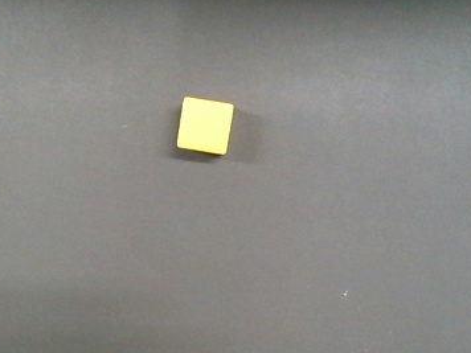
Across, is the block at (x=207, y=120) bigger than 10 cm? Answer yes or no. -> no
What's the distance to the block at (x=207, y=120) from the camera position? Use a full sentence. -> The block at (x=207, y=120) appears at a camera distance of 51 cm.
